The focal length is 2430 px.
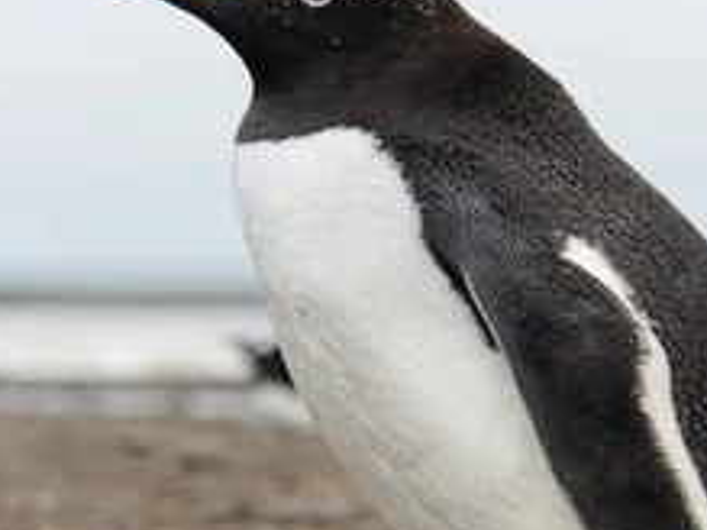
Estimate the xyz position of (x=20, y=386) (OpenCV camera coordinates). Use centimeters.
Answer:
(-293, 107, 2154)

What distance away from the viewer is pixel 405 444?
3609 mm

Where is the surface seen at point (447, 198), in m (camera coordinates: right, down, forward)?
(0.14, -0.10, 3.62)

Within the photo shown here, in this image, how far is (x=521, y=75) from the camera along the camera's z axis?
396 centimetres

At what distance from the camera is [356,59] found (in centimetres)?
392

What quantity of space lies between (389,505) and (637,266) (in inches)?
21.0

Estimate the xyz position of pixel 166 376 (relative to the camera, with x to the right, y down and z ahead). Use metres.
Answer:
(-1.81, 1.08, 23.58)

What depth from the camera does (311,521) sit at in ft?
31.5

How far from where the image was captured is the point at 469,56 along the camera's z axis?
393 centimetres

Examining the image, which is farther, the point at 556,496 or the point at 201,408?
the point at 201,408

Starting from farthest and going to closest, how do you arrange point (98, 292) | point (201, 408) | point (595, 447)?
point (98, 292) > point (201, 408) > point (595, 447)

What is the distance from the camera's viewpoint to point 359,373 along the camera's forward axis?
362 centimetres

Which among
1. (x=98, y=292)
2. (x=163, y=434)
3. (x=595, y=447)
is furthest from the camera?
(x=98, y=292)

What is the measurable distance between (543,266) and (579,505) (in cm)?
36

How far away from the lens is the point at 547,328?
11.3 feet

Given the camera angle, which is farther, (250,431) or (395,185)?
(250,431)

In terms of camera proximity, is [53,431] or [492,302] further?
[53,431]

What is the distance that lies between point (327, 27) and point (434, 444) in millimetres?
754

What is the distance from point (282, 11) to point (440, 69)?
28 centimetres

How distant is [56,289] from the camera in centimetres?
5323

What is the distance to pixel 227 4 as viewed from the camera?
3947 millimetres

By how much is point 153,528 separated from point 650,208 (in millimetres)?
5707

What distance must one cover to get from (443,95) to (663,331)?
53 cm
